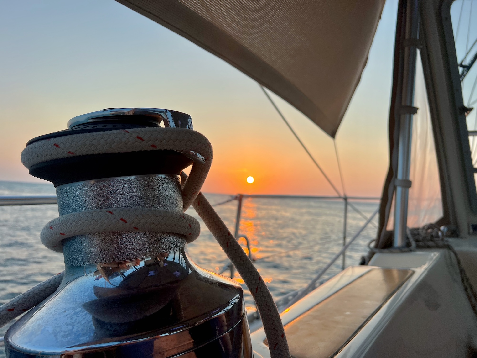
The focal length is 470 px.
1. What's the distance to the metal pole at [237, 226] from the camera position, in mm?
3027 mm
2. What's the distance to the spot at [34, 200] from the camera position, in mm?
1757 mm
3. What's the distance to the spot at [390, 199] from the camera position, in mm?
2652 mm
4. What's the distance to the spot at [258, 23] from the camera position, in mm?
1372 mm
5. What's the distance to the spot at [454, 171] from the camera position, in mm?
3171 mm
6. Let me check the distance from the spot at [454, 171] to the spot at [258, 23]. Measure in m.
2.321 m
